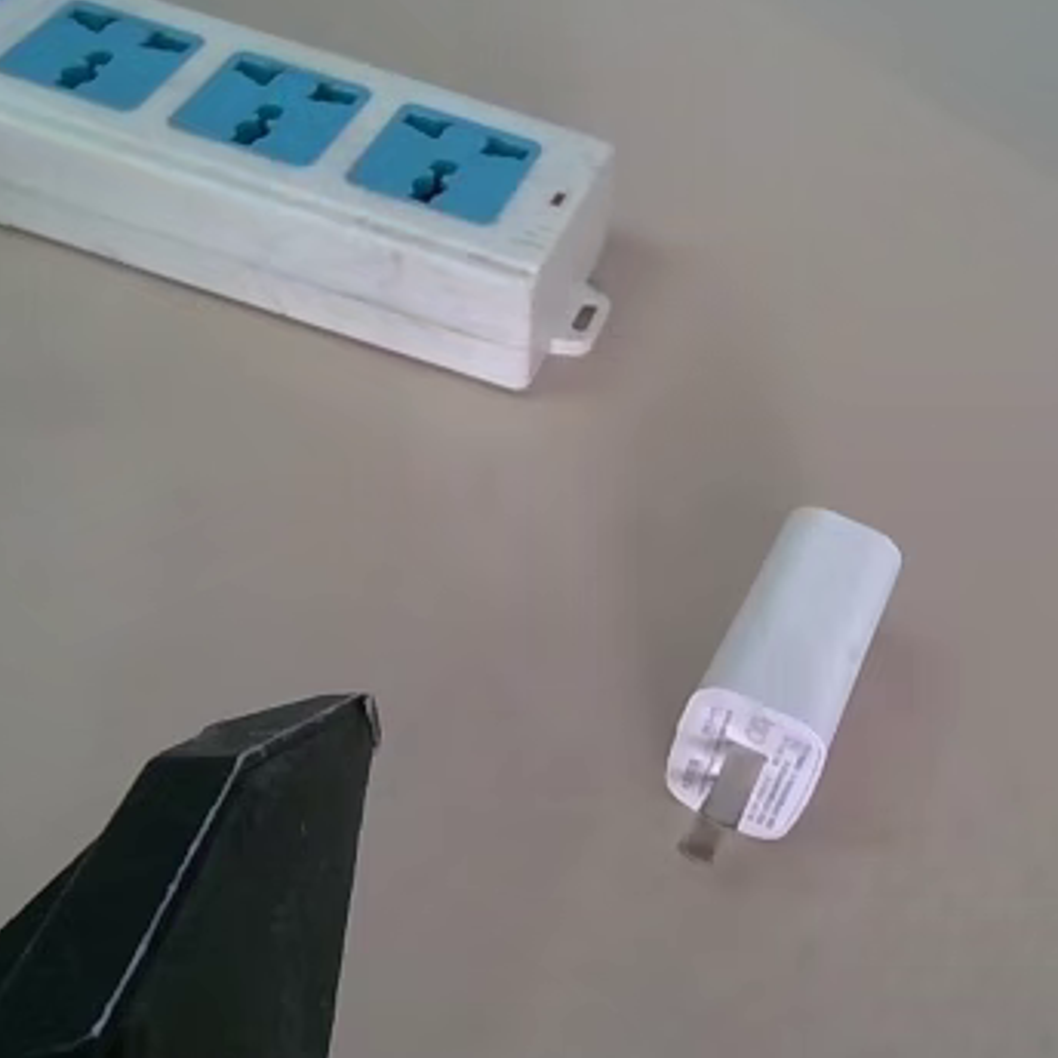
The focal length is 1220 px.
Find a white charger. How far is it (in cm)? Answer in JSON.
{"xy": [788, 662], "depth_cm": 20.0}
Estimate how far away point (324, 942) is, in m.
0.089
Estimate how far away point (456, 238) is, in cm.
24.8
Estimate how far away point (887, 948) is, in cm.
21.7
